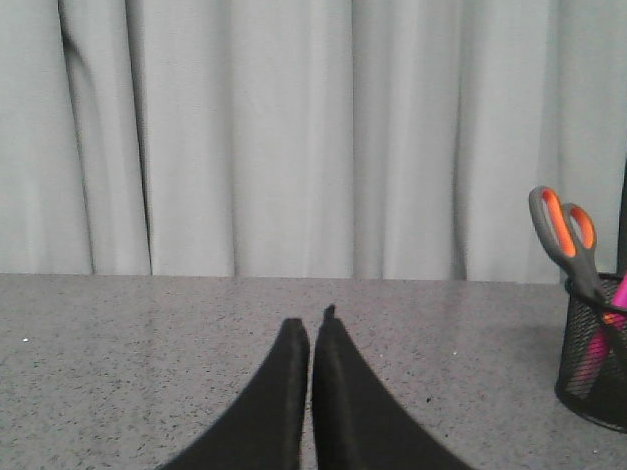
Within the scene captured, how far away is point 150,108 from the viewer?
1.918 ft

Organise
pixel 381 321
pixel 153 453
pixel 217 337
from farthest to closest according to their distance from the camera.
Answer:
pixel 381 321 > pixel 217 337 > pixel 153 453

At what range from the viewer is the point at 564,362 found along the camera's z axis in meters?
0.412

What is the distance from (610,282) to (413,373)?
18.2cm

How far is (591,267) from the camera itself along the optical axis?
40.4cm

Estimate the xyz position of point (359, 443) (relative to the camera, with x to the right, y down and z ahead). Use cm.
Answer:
(0.6, 2.8, 6.8)

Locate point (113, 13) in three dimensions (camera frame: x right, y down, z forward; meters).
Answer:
(-0.228, -0.252, 0.556)

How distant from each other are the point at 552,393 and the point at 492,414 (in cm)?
6.9

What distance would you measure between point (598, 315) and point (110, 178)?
53.2cm

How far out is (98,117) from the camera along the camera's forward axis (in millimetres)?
589

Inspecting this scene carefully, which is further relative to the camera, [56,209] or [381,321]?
[56,209]

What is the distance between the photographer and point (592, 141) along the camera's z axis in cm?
66.4

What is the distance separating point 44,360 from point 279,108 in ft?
1.235

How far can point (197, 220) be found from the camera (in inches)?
24.65

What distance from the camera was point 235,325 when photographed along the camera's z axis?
0.514 m

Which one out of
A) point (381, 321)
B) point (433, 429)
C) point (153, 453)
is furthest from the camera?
point (381, 321)

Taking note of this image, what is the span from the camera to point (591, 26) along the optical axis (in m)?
0.625

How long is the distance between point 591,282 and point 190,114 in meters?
0.455

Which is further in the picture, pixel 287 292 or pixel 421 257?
pixel 421 257

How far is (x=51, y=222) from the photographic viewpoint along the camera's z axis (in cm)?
61.6

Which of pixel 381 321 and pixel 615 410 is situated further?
pixel 381 321

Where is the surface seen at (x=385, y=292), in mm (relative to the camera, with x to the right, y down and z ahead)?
(90, 71, 617)

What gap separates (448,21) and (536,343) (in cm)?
37.9
